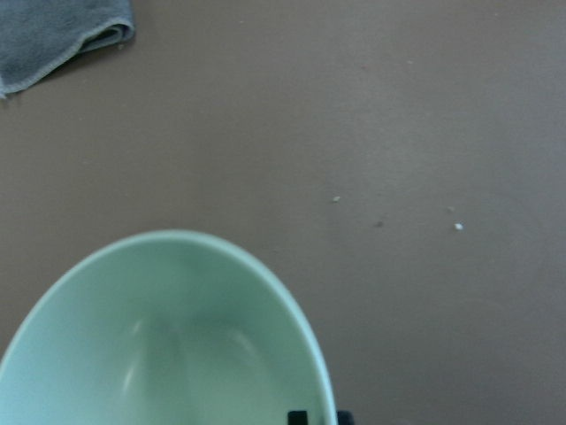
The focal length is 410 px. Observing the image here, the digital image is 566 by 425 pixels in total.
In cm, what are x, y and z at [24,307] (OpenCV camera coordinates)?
(-14.6, 5.4, 22.9)

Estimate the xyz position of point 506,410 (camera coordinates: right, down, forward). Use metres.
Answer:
(0.093, 0.083, 0.170)

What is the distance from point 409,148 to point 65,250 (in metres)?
0.203

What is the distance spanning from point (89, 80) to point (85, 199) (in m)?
0.091

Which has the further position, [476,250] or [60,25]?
[60,25]

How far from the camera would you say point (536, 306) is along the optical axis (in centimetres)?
18.1

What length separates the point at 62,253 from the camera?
0.237 metres

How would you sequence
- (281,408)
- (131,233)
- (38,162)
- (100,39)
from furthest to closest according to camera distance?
(100,39) → (38,162) → (131,233) → (281,408)

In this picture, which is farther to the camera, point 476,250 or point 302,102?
point 302,102

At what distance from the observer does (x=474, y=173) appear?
208 mm

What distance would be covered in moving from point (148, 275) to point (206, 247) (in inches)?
1.19

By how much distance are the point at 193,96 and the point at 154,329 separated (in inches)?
5.69

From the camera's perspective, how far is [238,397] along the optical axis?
19.0 cm

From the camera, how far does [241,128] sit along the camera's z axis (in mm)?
244

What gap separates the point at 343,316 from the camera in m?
0.195

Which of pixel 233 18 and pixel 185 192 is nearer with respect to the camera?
pixel 185 192

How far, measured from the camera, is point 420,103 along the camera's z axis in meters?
0.228

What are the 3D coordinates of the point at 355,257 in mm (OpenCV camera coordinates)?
(35, 23, 204)

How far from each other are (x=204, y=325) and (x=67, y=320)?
6.1cm

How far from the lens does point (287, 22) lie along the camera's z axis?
10.51 inches

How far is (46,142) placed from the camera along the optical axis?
269 mm

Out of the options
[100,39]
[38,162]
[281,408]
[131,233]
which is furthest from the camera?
[100,39]

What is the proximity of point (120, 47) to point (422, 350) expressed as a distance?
271mm
